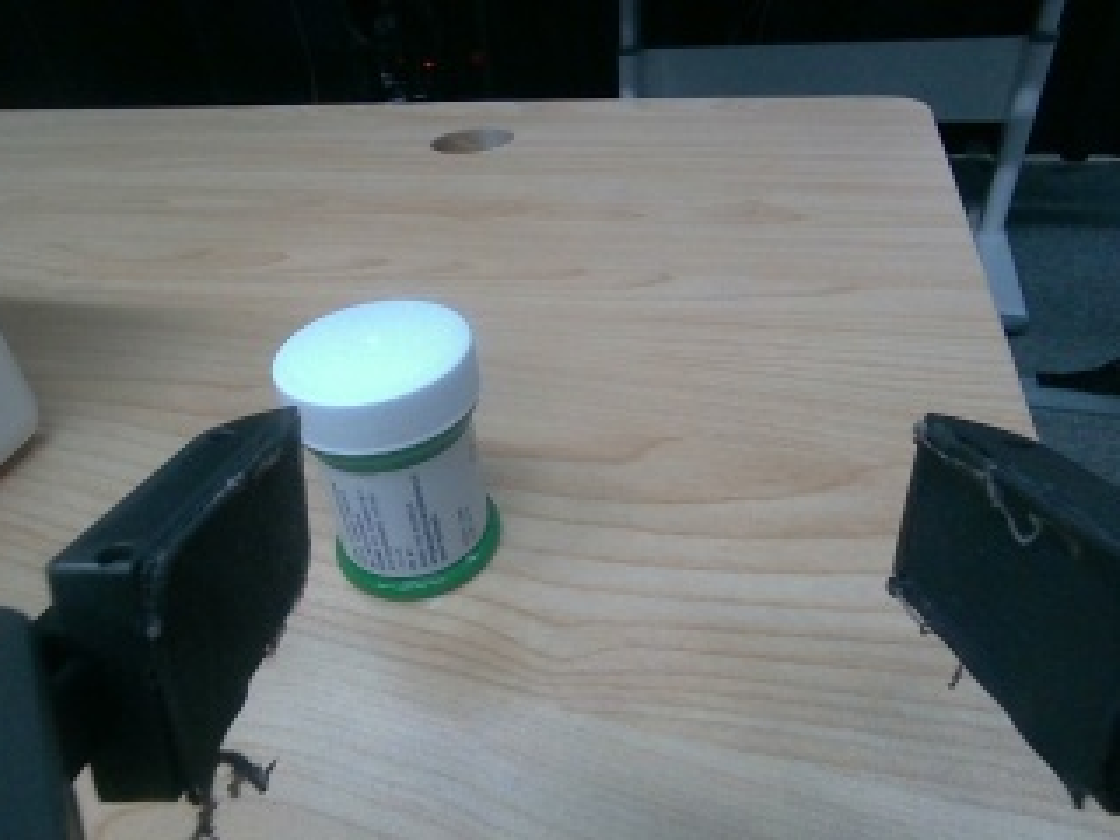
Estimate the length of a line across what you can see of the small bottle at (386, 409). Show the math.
True span ≈ 6.5 cm
Edge pixels: (360, 305), (432, 594)
Apparent span = √((432 - 360)² + (594 - 305)²) = 298 px
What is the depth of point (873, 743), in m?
0.134
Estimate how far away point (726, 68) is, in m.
1.316
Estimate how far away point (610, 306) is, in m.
0.270
